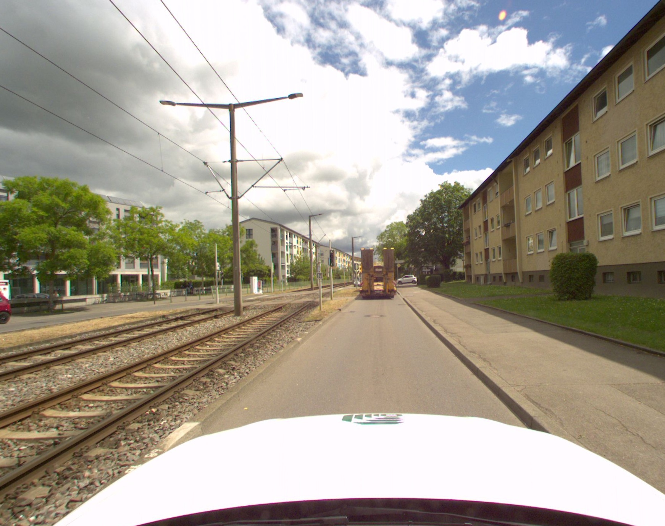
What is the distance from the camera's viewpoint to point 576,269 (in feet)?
41.7

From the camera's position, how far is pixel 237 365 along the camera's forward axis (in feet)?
23.7

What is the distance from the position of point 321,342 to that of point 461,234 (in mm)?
42640

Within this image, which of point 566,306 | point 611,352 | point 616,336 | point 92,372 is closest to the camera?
point 611,352

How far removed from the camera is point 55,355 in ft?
32.7

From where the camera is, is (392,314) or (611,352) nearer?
(611,352)

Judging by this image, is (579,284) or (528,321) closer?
(528,321)

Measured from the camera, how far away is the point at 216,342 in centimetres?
1067

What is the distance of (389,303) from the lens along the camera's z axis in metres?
21.5

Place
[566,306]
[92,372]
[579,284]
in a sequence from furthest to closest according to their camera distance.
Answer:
[579,284] → [566,306] → [92,372]

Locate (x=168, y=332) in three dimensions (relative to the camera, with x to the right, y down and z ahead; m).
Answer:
(-5.43, 2.34, 12.99)

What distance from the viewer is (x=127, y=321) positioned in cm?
1596

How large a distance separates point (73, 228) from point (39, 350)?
14.8 meters

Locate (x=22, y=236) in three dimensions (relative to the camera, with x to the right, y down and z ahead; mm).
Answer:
(-15428, -1288, 20319)

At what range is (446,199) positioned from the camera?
162 feet

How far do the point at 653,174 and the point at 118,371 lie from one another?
17.3m

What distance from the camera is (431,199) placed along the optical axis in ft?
170

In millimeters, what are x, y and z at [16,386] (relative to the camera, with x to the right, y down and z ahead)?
(-5382, 2107, 6894)

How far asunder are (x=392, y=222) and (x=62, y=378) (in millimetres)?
72153

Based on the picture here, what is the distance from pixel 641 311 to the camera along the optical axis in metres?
8.94

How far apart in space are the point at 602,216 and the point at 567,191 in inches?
143

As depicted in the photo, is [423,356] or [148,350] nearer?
[423,356]

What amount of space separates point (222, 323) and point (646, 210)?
55.3ft
